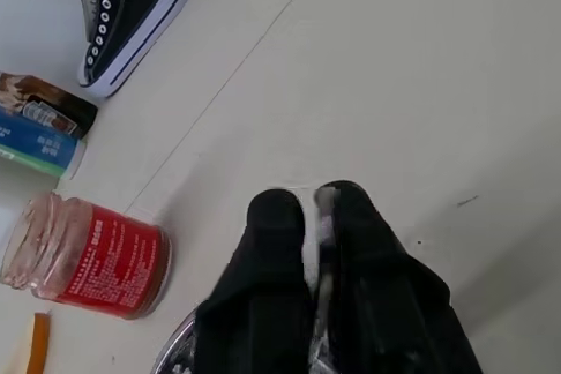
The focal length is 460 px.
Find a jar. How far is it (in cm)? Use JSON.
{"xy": [80, 254], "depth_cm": 24.0}
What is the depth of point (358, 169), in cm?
18.5
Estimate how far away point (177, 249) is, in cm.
28.1
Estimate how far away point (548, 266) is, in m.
0.113
